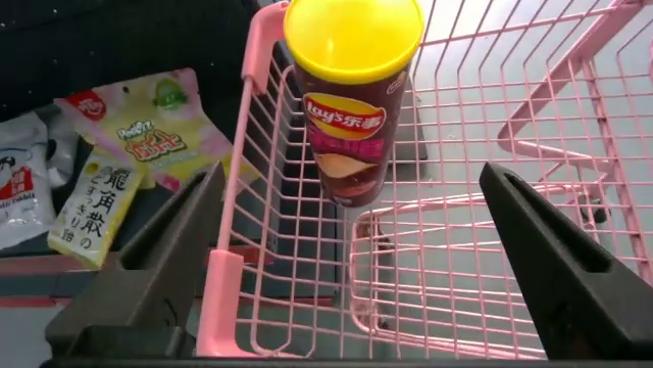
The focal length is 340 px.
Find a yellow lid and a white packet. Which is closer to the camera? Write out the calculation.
Yellow lid: pixel (352, 37), depth ~ 16.0 cm
White packet: pixel (26, 195), depth ~ 55.4 cm
Comparison: 16.0 < 55.4
Answer: yellow lid
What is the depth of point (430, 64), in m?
1.13
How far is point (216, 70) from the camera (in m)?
0.55
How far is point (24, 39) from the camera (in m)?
0.49
